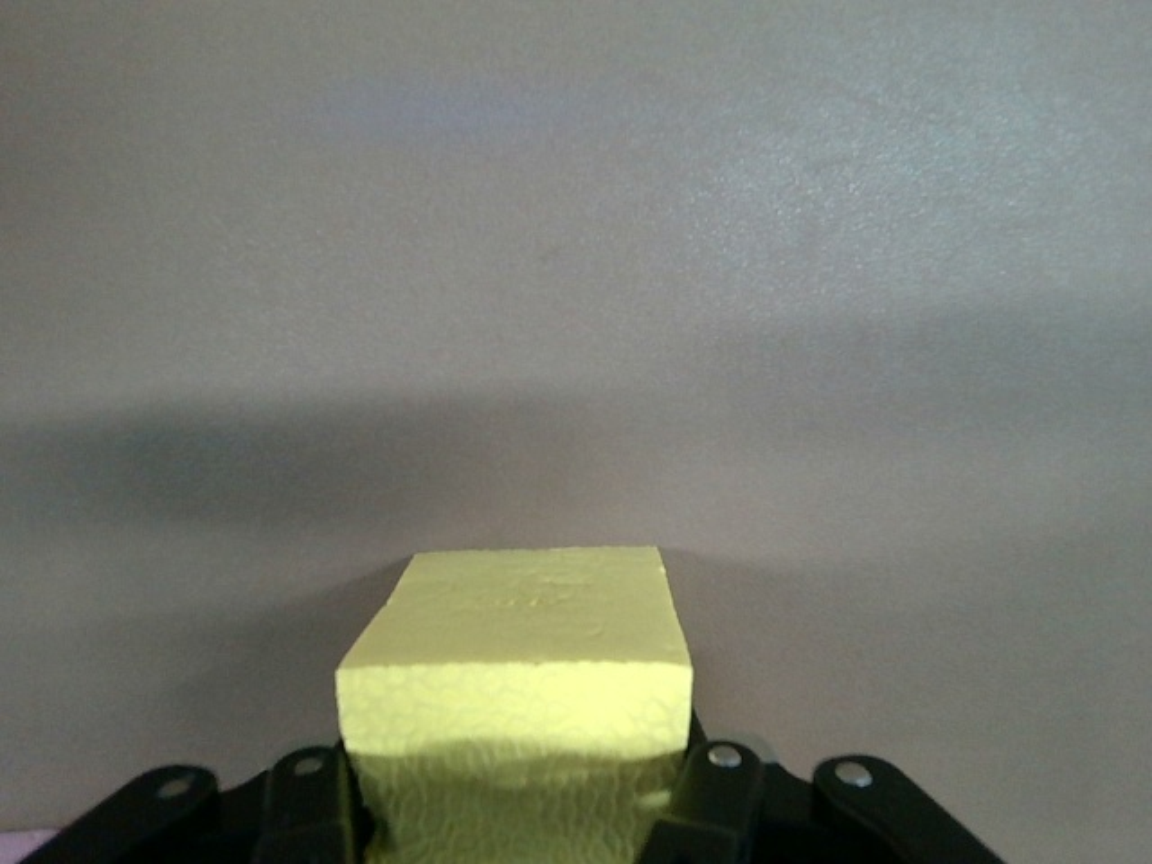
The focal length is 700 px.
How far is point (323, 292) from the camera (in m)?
0.16
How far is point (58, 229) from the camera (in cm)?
15.8
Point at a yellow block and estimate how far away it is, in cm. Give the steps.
Pixel: (513, 693)
Opposite edges: (339, 705), (690, 705)
Apparent size = 690 - 339 = 351 px
Actual size ≈ 5.5 cm
Distance = focal length × actual size / apparent size = 700 × 5.5 / 351 = 11.0 cm
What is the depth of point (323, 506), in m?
0.17
